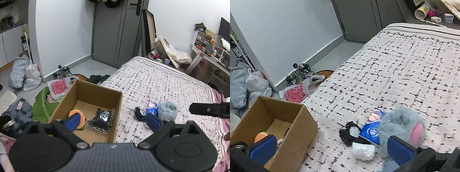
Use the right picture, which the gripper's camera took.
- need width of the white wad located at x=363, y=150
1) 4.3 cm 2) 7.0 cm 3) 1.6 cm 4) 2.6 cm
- 1)
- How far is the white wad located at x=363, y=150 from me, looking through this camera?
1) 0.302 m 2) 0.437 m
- 1)
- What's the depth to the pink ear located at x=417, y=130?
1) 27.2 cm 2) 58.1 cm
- 1)
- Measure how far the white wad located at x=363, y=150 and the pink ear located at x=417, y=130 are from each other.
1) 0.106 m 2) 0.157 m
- 1)
